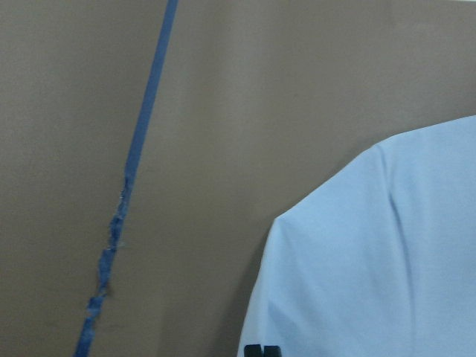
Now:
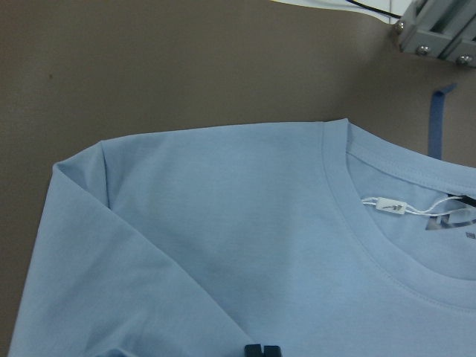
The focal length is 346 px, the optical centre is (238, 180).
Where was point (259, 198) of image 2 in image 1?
out of view
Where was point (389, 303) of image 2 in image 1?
out of view
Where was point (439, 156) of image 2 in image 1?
out of view
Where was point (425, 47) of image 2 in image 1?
out of view
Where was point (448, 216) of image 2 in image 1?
out of view
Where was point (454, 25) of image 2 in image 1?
out of view
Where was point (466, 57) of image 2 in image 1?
out of view
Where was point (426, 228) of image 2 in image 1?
out of view
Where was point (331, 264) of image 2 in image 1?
out of view
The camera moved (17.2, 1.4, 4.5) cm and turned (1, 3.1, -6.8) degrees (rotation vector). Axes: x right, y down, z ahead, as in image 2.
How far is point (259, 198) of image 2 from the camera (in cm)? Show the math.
Match in image 1: out of view, so can't triangulate
Depth by eye ≈ 22.2 cm
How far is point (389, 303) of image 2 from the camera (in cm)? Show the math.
Match in image 1: out of view, so can't triangulate
Depth by eye ≈ 20.4 cm
